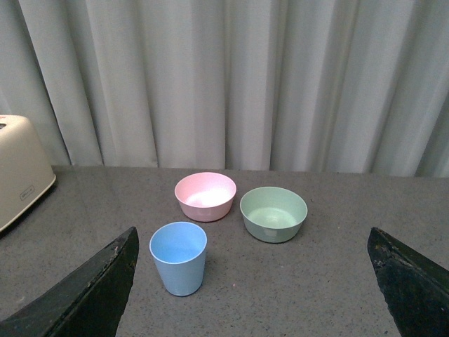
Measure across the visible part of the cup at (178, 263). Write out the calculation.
True size ≈ 10.2 cm
Edges: (178, 222), (178, 295)
Apparent size = 295 - 222 = 73 px
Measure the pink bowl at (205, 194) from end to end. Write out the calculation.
True size ≈ 11.3 cm
Edges: (176, 196), (233, 196)
Apparent size = 233 - 176 = 57 px
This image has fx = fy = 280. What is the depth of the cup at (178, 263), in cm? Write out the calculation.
Depth = focal length · true size / apparent size = 280 · 10.2 / 73 = 39.1 cm
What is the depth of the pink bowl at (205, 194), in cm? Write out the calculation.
Depth = focal length · true size / apparent size = 280 · 11.3 / 57 = 55.5 cm
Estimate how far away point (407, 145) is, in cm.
65.9
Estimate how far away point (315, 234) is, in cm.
50.2
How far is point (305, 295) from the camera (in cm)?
39.4
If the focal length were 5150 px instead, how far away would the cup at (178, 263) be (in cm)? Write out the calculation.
Depth = focal length · true size / apparent size = 5150 · 10.2 / 73 = 719.6 cm
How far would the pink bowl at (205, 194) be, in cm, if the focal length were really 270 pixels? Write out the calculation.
Depth = focal length · true size / apparent size = 270 · 11.3 / 57 = 53.5 cm
